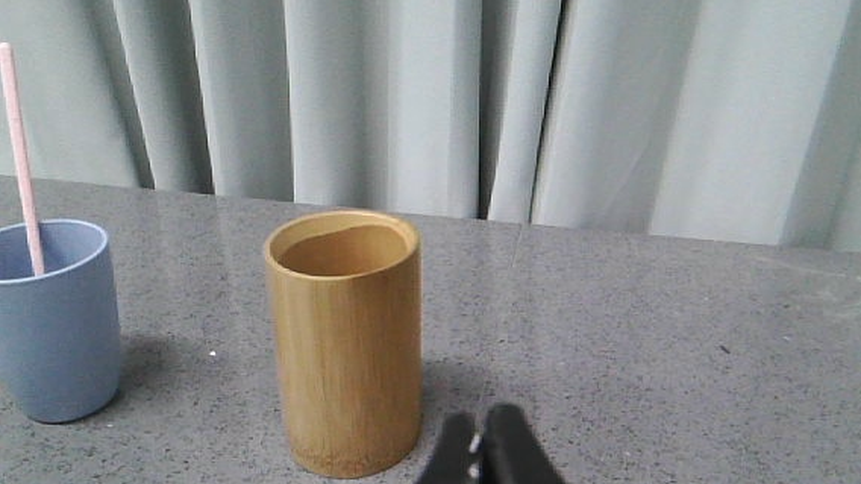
Operator: Would a person carrying the blue cup over to the bamboo holder at x=344, y=345 have to move it toward the right or the left side of the photo?
Robot: right
Operator: In this gripper camera view, is the bamboo holder at x=344, y=345 narrow enough to fit between fingers that open to 4 cm? True or false?
Robot: False
